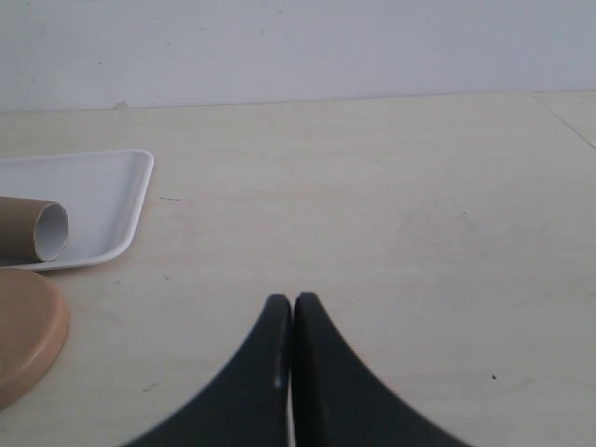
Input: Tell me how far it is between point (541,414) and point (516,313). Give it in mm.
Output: 82
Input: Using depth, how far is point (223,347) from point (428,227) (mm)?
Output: 220
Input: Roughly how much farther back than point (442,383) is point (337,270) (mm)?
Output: 90
